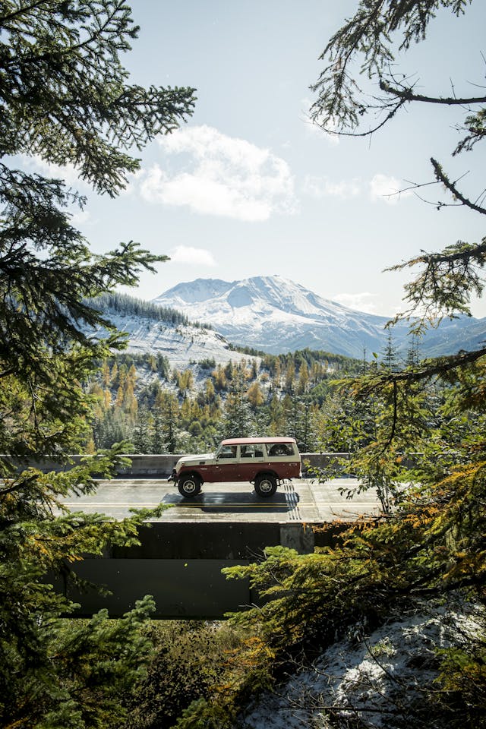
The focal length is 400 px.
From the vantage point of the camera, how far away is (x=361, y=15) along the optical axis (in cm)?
435

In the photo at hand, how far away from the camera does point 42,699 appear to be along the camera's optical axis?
3.79 meters

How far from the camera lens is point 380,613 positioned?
4145 millimetres

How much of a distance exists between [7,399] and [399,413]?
5059 millimetres

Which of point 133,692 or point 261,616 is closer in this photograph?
point 261,616

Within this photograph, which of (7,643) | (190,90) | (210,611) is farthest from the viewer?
(210,611)

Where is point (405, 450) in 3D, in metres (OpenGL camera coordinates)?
(2.17, -1.15, -5.31)

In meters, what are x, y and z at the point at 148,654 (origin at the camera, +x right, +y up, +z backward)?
(-1.21, -3.73, -5.09)

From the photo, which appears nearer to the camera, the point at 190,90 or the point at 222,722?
the point at 222,722

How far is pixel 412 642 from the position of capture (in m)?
5.14

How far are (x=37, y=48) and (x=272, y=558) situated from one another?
21.1ft

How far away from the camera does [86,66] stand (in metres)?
4.72

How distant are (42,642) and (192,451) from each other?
117ft

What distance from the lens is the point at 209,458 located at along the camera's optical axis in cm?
1562

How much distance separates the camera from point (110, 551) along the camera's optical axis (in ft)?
35.4

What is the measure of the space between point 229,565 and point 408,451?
7364 millimetres

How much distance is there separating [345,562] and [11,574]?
3.35 m

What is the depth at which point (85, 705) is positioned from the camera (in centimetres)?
395

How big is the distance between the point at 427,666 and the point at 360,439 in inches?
107

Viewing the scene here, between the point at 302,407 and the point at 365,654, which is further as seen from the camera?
the point at 302,407

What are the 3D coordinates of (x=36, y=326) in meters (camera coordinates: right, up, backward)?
(-2.38, 0.44, -4.59)

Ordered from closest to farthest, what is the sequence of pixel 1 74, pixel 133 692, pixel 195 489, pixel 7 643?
pixel 7 643
pixel 1 74
pixel 133 692
pixel 195 489

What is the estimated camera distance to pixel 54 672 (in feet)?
11.6
